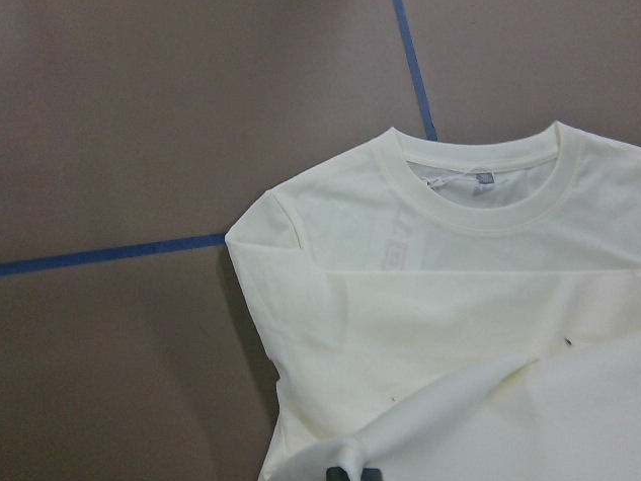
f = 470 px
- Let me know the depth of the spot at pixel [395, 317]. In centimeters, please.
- Its depth is about 39.3 centimeters.
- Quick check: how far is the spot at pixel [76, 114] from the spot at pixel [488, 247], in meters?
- Looks like 0.383 meters.
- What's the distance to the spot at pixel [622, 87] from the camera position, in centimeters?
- The depth is 48.2 centimeters.
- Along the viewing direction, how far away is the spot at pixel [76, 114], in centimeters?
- Around 41.6 centimeters.
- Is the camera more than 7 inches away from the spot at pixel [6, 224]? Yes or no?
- yes
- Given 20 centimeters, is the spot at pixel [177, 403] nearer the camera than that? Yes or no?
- no
